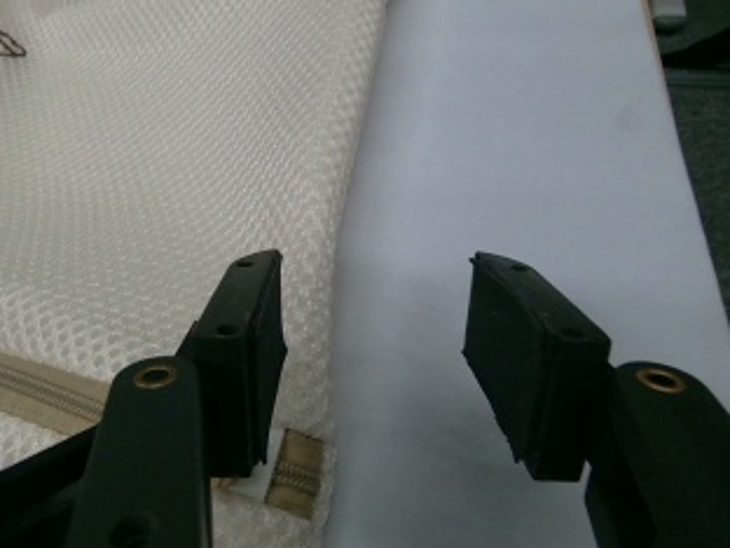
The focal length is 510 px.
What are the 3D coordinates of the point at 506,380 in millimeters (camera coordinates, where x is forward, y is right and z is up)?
(87, 23, -18)

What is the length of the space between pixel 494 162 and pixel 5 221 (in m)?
0.17

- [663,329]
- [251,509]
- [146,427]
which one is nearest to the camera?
[146,427]

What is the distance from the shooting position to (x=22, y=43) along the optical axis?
21.6 centimetres

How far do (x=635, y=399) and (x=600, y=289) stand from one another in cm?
8.2

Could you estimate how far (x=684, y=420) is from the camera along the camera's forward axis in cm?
6.4

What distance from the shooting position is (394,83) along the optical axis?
0.628 feet

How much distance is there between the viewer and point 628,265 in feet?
0.48

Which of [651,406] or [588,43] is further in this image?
[588,43]

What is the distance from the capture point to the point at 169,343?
0.404 feet

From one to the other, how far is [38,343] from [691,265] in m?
0.18

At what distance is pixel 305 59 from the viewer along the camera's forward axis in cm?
19.8

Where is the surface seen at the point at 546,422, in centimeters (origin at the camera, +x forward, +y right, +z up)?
(7.6, 2.6, -2.2)

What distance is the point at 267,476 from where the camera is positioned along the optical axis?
0.354ft

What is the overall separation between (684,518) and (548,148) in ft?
0.45

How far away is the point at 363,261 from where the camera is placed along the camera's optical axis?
15.2 cm

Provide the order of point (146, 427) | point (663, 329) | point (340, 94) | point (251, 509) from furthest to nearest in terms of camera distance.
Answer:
point (340, 94) → point (663, 329) → point (251, 509) → point (146, 427)

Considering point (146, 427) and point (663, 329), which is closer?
point (146, 427)

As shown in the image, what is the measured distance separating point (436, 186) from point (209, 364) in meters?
0.11

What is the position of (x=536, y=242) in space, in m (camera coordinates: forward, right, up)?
(0.151, 0.050, 0.009)

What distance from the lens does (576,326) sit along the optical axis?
7.6 centimetres

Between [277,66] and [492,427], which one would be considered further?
[277,66]
